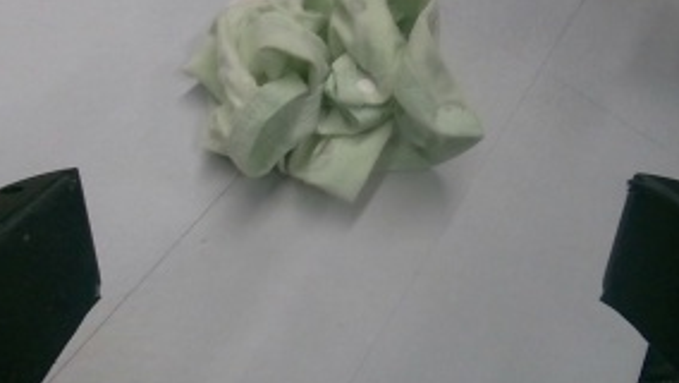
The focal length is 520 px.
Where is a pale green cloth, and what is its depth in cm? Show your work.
Position in the image: (316, 65)
Endpoints: (209, 128), (436, 44)
Apparent size = sqrt((436 - 209)^2 + (128 - 44)^2) = 242 px
Real size: about 9.9 cm
Depth = focal length * real size / apparent size = 520 * 9.9 / 242 = 21.3 cm
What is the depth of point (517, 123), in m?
0.285
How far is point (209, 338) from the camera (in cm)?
20.3
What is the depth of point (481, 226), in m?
0.252
